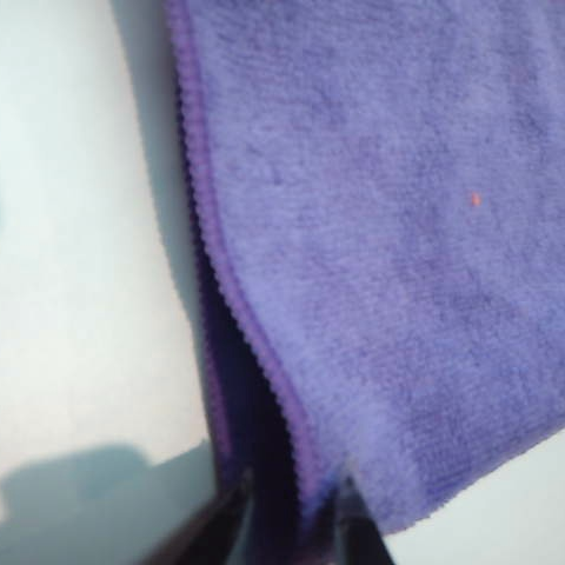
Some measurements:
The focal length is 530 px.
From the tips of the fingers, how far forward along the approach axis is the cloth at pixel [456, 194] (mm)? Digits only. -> 83
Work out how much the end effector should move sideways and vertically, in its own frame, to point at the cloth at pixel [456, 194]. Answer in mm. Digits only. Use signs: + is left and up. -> (-39, 27)
